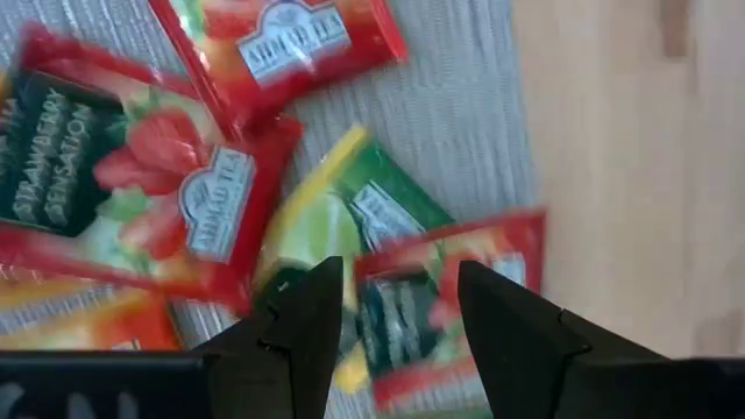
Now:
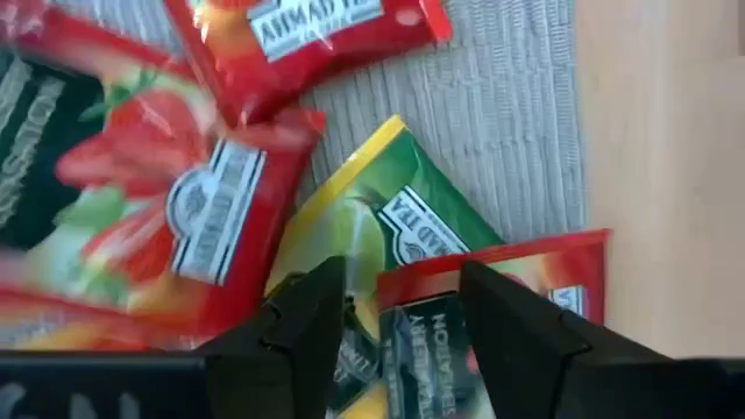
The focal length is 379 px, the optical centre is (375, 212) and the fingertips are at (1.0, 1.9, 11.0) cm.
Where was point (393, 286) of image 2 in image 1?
[369, 266]
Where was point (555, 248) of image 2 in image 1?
[501, 227]
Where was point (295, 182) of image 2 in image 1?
[279, 177]
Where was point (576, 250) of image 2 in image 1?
[519, 228]
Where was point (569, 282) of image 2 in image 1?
[512, 253]
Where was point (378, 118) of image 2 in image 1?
[349, 122]
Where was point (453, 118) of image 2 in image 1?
[410, 118]
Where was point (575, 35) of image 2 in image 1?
[516, 50]
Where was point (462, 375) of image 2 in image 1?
[426, 327]
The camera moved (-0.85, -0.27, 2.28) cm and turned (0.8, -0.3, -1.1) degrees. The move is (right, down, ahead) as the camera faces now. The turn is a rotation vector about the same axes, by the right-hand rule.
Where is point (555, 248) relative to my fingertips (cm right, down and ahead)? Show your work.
In image 1: (501, 227)
Lens distortion: small
With the camera's turn undone = (501, 227) rotated by (-0.8, 0.3, 1.1) degrees = (503, 235)
Shift in x = 503 − 555 = -52 px
Pixels from centre = 503 − 375 = 128 px
Depth = (focal length × move right − pixels from centre × move ahead) / shift = (379 × (-0.85) − 128 × 2.28) / (-52) = (-322.15 − 291.84) / (-52) = -613.99 / (-52) = 11.8 cm
Right of the camera = (x − centre x) × depth / focal length = (555 − 375) × 11.8 / 379 = 5.6 cm
Down from the camera = (y − centre y) × depth / focal length = (248 − 212) × 11.8 / 379 = 1.1 cm
Offset = (right, down, depth) − fingertips = (5.6, 1.1, 11.8) − (1.0, 1.9, 11.0) = (4.6, -0.8, 0.8) cm
If I closed now, would that point be between the fingertips? maybe
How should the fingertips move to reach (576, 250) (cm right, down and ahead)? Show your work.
In image 1: (519, 228)
Lens distortion: small
With the camera's turn undone = (519, 228) rotated by (-0.8, 0.3, 1.1) degrees = (521, 236)
Shift in x = 521 − 576 = -55 px
Pixels from centre = 521 − 375 = 146 px
Depth = (focal length × move right − pixels from centre × move ahead) / shift = (379 × (-0.85) − 146 × 2.28) / (-55) = (-322.15 − 332.88) / (-55) = -655.03 / (-55) = 11.9 cm
Right of the camera = (x − centre x) × depth / focal length = (576 − 375) × 11.9 / 379 = 6.3 cm
Down from the camera = (y − centre y) × depth / focal length = (250 − 212) × 11.9 / 379 = 1.2 cm
Offset = (right, down, depth) − fingertips = (6.3, 1.2, 11.9) − (1.0, 1.9, 11.0) = (5.3, -0.7, 0.9) cm
If I closed now, would that point be between the fingertips? no
